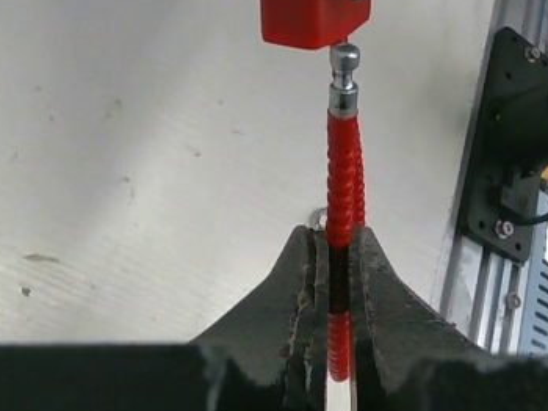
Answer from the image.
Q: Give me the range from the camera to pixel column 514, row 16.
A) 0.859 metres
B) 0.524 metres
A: B
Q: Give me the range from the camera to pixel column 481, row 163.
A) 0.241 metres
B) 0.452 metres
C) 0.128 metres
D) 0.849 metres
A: B
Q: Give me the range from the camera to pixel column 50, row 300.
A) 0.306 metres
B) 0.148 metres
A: A
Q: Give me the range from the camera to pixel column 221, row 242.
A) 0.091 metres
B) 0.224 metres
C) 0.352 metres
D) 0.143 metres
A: C
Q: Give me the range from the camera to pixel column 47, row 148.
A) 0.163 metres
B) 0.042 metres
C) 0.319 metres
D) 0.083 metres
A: C
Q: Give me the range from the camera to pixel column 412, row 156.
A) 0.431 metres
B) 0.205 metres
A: A
